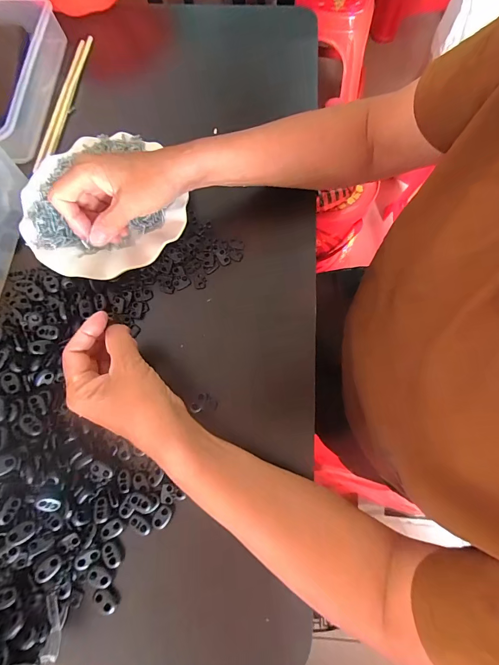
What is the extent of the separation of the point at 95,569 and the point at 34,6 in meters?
0.705

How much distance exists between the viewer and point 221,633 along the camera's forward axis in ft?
1.128

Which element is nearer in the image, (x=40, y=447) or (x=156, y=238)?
(x=40, y=447)

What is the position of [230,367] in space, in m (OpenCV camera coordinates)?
(-0.020, 0.038, 0.405)

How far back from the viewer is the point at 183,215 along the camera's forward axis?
1.234 feet

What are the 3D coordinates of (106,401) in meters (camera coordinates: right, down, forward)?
(-0.110, 0.052, 0.279)

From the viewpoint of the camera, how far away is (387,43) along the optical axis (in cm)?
142.4

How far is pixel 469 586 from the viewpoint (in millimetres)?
192

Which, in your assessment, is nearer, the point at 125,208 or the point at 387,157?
the point at 125,208

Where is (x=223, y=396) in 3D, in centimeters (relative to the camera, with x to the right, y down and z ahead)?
(-2.7, 7.1, 39.8)

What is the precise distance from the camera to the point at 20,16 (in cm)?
49.1

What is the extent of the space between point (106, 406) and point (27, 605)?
0.583 ft

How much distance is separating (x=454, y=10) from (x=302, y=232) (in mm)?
685

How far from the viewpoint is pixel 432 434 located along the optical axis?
0.236 metres

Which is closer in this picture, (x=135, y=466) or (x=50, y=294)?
(x=135, y=466)

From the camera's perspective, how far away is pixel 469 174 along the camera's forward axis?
23.6 cm

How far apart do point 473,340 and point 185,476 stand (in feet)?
0.744

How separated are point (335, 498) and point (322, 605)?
73 millimetres

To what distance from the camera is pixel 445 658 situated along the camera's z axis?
20.1 centimetres

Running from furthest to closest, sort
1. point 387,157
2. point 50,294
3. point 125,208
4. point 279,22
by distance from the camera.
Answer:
point 279,22
point 50,294
point 387,157
point 125,208

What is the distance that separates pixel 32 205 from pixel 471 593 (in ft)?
1.703

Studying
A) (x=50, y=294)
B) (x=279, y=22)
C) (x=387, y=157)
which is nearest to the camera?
(x=387, y=157)

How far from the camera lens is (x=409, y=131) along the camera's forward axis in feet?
1.065
